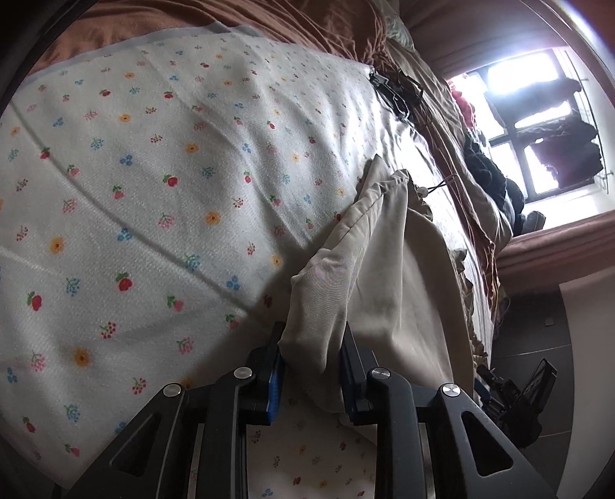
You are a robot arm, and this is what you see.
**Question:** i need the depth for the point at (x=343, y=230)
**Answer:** 0.162 m

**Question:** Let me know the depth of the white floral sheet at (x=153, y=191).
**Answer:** 0.089 m

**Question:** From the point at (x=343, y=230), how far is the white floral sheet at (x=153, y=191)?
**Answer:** 0.122 m

